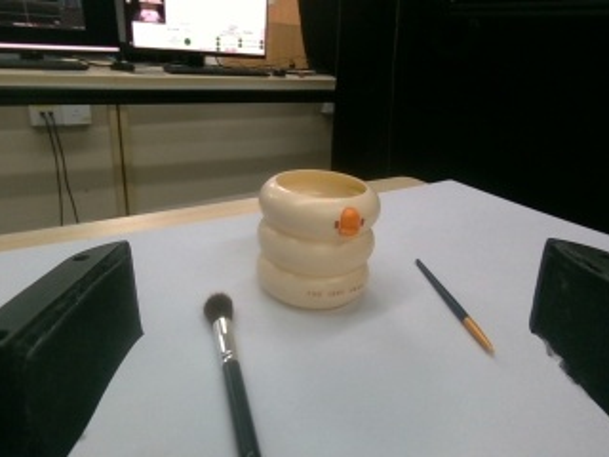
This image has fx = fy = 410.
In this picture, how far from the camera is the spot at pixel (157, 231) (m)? Roughly 0.456 m from the viewpoint.
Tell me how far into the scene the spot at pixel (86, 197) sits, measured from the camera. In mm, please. Close to 1414 mm.
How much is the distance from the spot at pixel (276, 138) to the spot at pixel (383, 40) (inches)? Straight line: 24.0 in.
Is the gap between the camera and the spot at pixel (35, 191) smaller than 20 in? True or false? false
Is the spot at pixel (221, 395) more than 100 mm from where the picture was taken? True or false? true
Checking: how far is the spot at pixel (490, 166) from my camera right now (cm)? Close to 134.6 cm.
